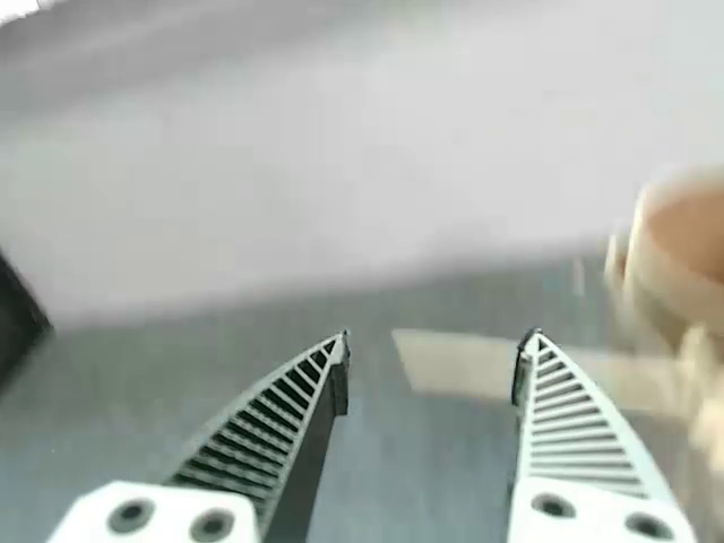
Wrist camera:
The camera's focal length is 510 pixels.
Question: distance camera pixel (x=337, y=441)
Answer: 370 mm.

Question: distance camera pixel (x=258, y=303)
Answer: 556 mm.

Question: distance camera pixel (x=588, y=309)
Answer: 420 mm.

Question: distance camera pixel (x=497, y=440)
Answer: 341 mm.

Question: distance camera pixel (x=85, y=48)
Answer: 426 mm.

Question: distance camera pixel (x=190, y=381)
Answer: 472 mm.

